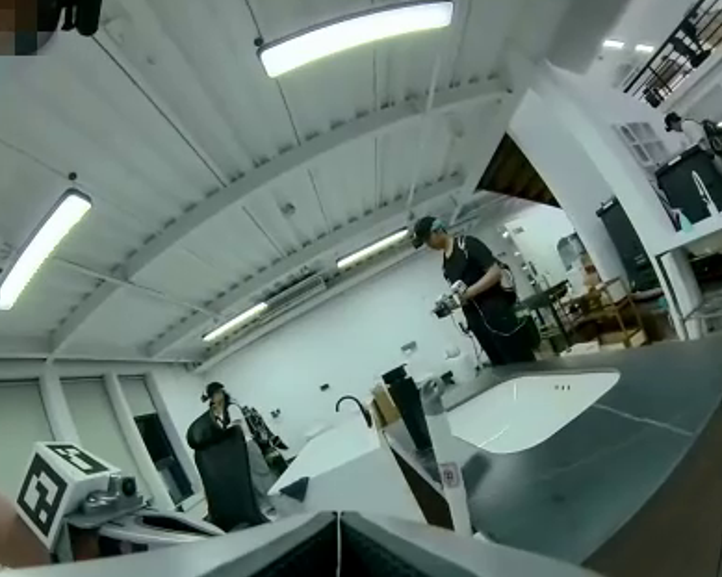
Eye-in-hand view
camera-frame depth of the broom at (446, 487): 0.2 metres
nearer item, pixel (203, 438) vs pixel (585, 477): pixel (585, 477)
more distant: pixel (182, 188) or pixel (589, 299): pixel (589, 299)
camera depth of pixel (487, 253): 1.9 metres
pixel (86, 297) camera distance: 2.2 metres
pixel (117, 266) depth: 2.2 metres
